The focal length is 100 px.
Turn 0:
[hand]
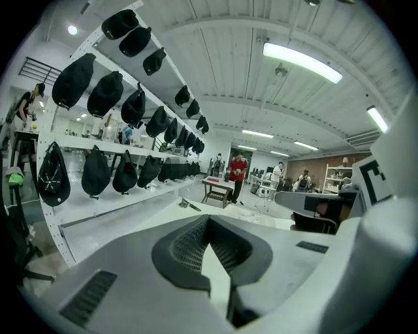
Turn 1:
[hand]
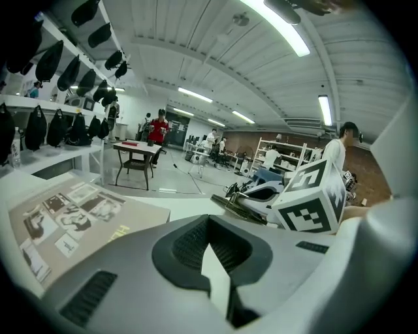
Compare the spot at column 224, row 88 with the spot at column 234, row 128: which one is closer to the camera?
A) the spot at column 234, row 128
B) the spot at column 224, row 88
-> B)
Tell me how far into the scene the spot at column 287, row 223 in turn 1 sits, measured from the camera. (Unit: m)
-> 0.1 metres
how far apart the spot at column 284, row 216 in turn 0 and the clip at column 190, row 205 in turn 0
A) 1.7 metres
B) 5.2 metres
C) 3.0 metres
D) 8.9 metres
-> C)
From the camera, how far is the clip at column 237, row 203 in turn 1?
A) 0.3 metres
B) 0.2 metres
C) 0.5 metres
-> B)
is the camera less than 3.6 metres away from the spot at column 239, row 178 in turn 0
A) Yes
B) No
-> A)
